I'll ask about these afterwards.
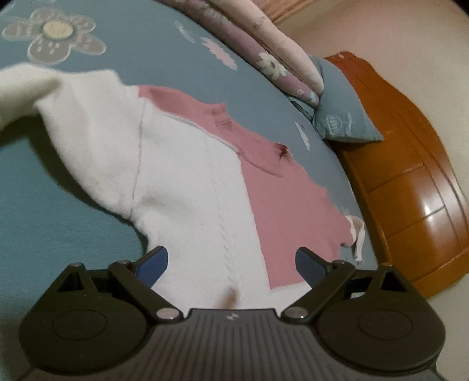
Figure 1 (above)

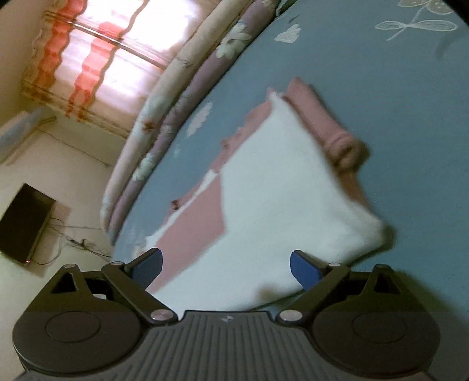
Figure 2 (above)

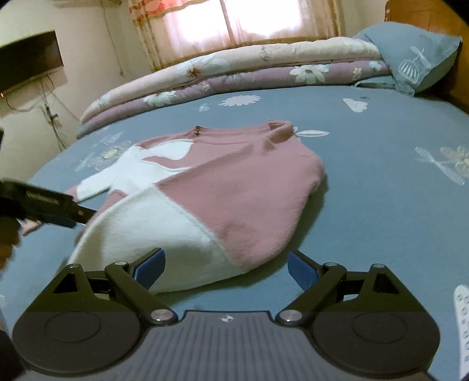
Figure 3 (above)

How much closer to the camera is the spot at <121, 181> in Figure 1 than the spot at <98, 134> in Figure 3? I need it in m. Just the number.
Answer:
0.815
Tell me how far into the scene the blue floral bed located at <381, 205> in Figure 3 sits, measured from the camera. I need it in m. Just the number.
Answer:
0.224
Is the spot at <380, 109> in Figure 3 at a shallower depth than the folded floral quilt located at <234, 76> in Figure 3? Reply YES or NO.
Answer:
YES
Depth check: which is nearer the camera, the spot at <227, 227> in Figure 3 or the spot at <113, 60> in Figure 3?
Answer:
spot at <227, 227> in Figure 3
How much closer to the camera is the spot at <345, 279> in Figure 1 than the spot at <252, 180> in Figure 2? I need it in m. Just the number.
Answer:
0.166
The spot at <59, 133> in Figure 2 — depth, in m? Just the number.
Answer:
2.138
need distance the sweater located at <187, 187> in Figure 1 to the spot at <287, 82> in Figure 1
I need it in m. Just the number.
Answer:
0.882
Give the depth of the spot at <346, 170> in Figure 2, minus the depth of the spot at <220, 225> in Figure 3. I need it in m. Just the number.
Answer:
-0.031
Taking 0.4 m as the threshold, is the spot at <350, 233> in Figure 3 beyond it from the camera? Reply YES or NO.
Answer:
NO
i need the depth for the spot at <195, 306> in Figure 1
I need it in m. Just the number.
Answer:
0.159
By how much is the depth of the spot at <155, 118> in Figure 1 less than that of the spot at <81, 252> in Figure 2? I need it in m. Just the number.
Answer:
1.410
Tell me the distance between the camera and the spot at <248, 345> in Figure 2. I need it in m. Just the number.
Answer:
0.044
